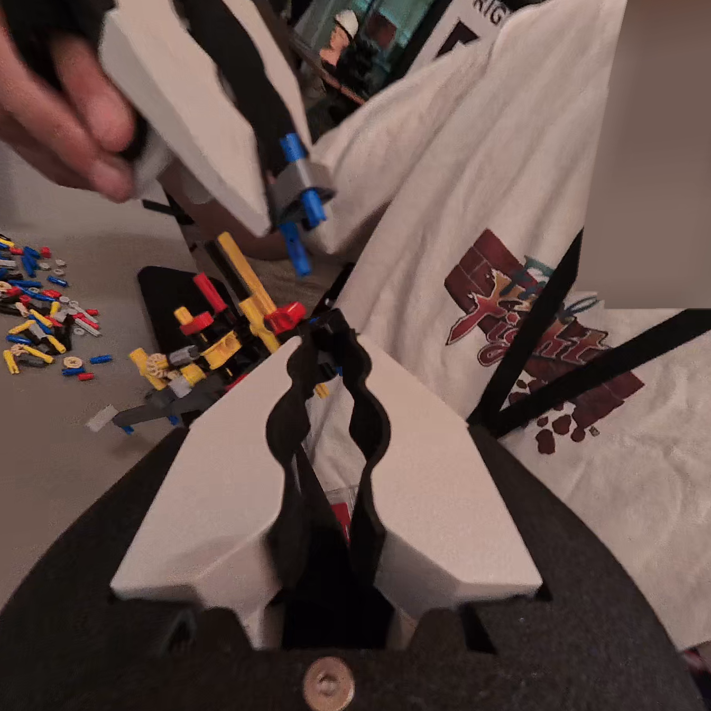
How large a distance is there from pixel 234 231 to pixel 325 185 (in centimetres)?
28.0

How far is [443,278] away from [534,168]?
0.094m

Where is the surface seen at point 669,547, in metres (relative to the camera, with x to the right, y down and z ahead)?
(0.170, 0.105, 0.233)

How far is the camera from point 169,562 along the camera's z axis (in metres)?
0.063

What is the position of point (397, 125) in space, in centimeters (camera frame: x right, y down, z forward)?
(3.5, -20.1, 39.5)

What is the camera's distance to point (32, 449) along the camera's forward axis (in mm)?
275

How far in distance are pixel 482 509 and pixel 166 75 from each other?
13.2cm

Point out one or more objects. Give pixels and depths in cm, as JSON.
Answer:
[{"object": "shirt", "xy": [430, 200], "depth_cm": 37.6}]

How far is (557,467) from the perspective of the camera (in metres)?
0.273

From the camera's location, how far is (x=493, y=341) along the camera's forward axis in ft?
1.032

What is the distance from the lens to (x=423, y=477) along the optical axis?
82mm

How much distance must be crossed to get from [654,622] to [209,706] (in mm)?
60

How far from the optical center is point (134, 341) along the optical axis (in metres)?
0.395

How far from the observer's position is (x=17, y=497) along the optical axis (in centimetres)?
25.0

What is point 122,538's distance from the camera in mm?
67
